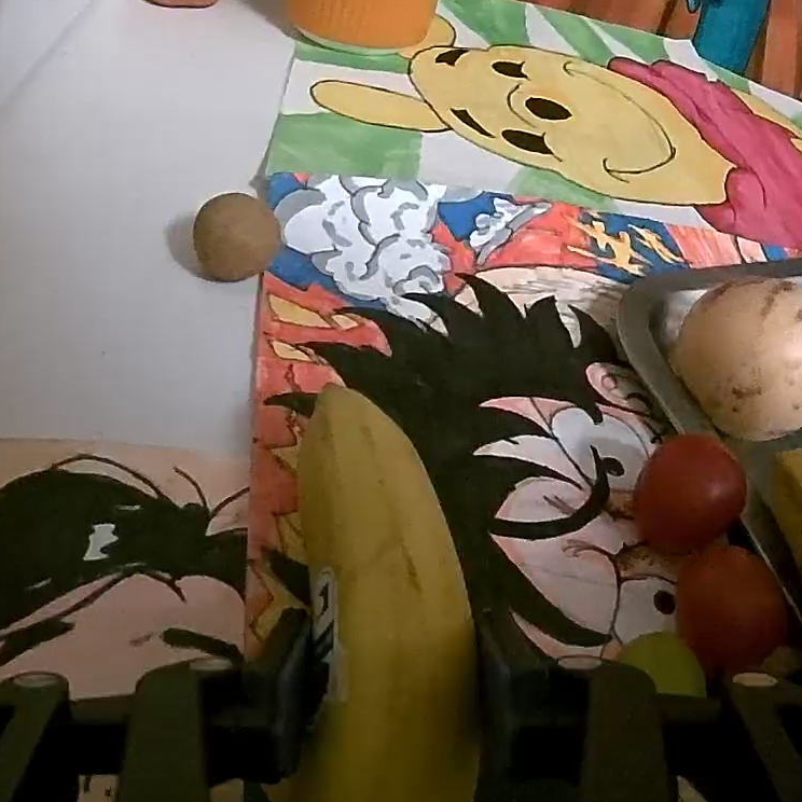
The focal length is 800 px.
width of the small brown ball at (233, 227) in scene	27 millimetres
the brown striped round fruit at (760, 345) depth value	216 millimetres
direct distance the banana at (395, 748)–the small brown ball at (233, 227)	167 millimetres
